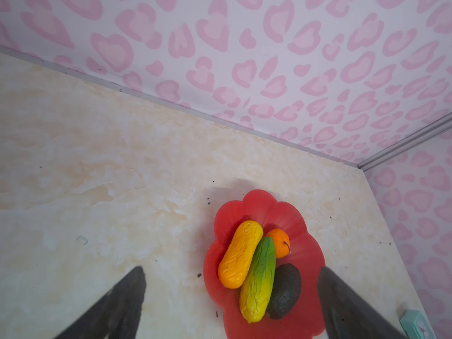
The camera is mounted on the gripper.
For a straight-on approach to the dark avocado, what lateral and vertical repositioning does the gripper need first? I need it in inches. -> right: 3.9 inches / down: 8.8 inches
How far to go forward till I'm level with the yellow-orange gourd located at (233,267)? I need it in inches. -> 5.6 inches
Does the TCP fall short of the dark avocado after 3 inches along its heading? (Y/N) -> Y
What side-to-side motion aligns the claw with the yellow-orange gourd located at (233,267)? I need it in inches. -> right: 0.3 inches
